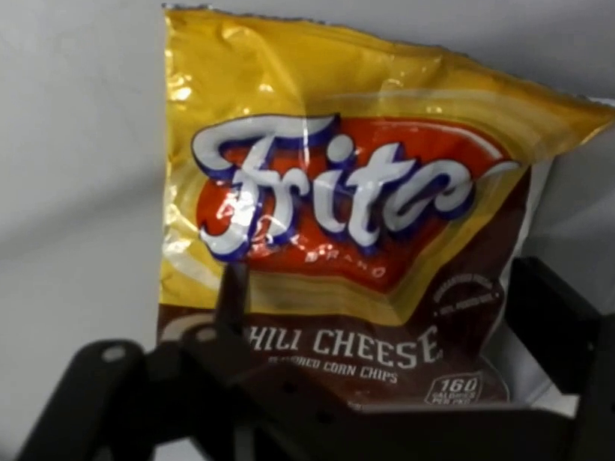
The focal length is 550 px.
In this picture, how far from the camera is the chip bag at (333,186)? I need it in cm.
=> Around 14.5 centimeters.
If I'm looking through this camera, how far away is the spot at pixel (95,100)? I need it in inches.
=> Around 6.3 inches.
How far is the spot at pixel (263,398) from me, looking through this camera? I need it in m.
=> Around 0.088 meters.
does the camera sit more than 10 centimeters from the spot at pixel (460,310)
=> Yes.
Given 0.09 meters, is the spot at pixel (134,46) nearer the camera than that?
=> No.
